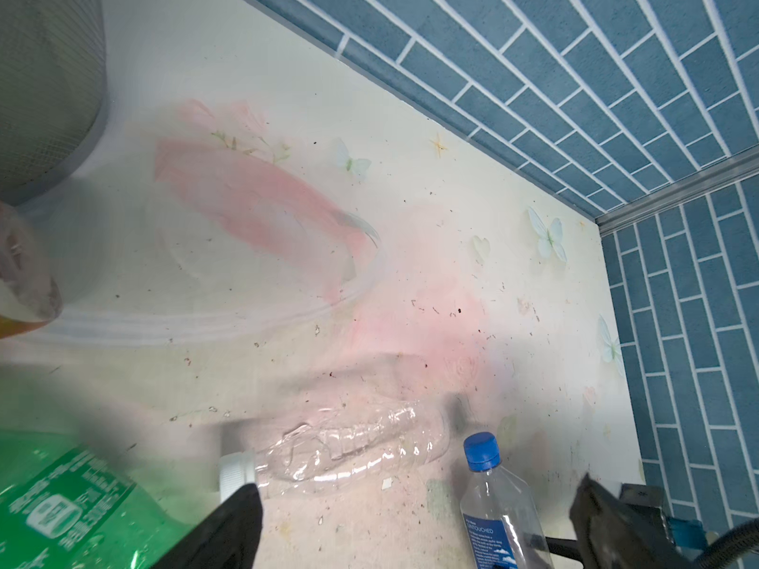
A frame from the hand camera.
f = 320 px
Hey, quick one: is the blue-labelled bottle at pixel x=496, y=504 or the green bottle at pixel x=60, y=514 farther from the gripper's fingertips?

The blue-labelled bottle

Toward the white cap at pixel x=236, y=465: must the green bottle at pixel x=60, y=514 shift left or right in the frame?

Right

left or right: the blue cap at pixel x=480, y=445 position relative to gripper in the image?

Right

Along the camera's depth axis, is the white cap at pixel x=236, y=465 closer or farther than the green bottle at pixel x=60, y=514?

Farther

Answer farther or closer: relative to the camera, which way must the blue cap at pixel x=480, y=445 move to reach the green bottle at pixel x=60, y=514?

Closer

